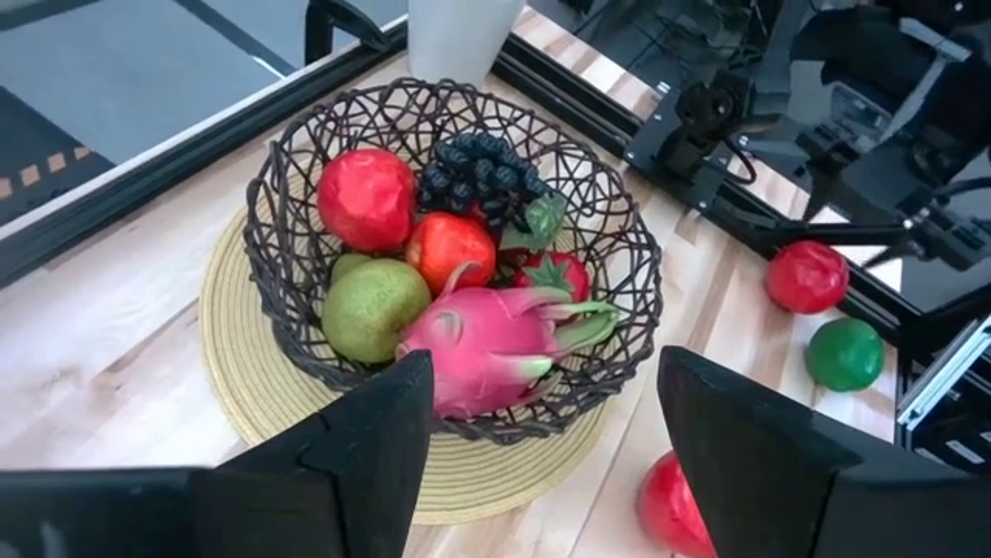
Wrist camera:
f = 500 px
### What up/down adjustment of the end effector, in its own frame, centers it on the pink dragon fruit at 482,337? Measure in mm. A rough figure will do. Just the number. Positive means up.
-86

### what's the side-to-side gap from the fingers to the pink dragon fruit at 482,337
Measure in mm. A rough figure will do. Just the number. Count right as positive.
-22

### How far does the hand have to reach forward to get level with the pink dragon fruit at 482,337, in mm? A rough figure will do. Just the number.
194

